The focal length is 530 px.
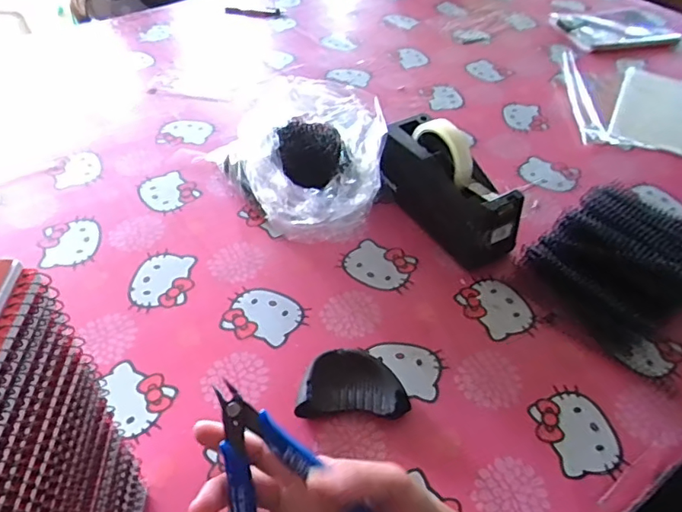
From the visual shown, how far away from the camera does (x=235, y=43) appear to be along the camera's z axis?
104.8 centimetres

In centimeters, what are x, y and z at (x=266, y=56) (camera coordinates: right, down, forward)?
(-14.3, -38.1, 100.0)

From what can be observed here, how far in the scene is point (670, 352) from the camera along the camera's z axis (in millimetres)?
588

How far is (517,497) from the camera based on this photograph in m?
0.468

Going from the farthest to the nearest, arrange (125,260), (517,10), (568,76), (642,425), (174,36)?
(517,10), (174,36), (568,76), (125,260), (642,425)

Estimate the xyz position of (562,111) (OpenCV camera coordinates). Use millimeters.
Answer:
(375, -246, 914)

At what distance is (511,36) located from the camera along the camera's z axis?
1.079 metres

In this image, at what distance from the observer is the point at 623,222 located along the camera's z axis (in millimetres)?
662

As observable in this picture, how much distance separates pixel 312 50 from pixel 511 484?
2.733 feet

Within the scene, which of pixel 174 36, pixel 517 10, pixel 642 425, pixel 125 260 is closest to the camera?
pixel 642 425

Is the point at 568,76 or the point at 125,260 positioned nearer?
the point at 125,260

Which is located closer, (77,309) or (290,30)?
(77,309)

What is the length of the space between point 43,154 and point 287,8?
2.122 feet

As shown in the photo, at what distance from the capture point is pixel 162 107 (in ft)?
2.865

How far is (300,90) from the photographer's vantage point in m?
0.700

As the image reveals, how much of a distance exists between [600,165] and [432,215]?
1.031 feet

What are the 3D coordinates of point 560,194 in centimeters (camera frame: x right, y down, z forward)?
(31.2, -8.7, 76.6)

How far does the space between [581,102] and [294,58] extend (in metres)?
0.515

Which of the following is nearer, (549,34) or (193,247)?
(193,247)

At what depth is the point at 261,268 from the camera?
2.079ft

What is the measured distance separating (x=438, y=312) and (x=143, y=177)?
0.448 meters

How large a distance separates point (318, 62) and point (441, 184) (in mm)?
463

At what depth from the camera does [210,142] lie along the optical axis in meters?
0.809
